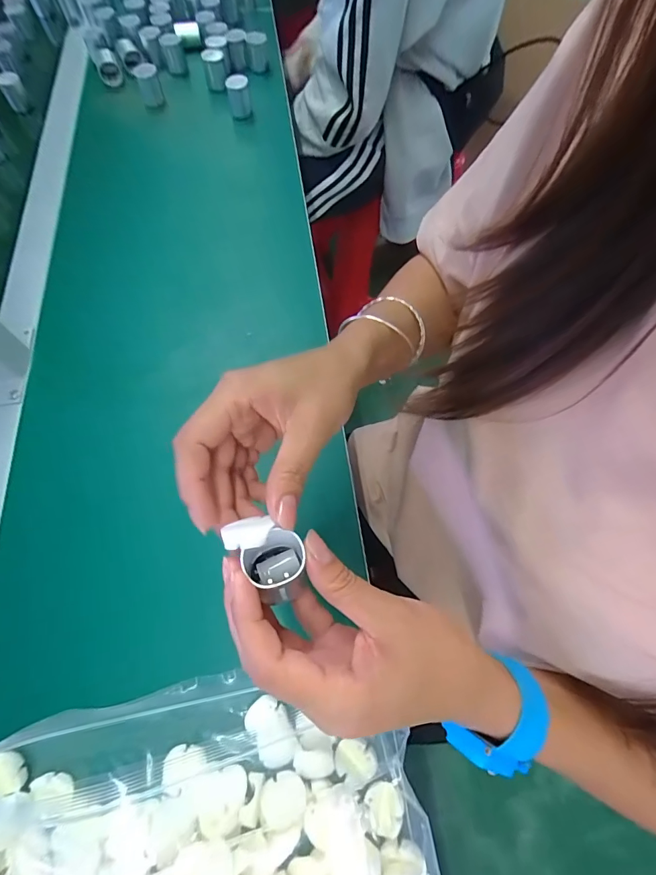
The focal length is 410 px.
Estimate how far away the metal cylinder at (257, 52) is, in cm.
59.8
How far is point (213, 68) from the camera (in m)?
0.584
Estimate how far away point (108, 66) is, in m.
0.611
